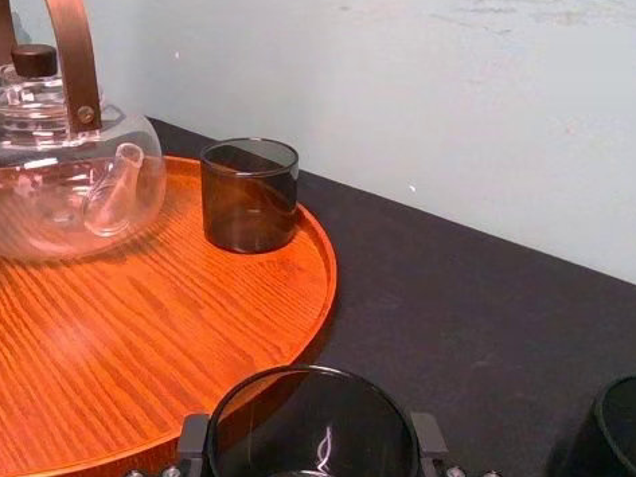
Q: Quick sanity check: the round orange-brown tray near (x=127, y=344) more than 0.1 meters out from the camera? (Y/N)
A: Y.
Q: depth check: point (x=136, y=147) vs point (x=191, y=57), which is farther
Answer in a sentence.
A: Point (x=191, y=57) is further away.
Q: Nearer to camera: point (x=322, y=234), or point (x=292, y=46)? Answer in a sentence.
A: Point (x=322, y=234) is nearer the lens.
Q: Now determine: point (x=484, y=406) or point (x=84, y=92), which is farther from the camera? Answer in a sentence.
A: That's point (x=84, y=92).
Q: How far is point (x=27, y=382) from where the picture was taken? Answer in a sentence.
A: I'd say 0.241 meters.
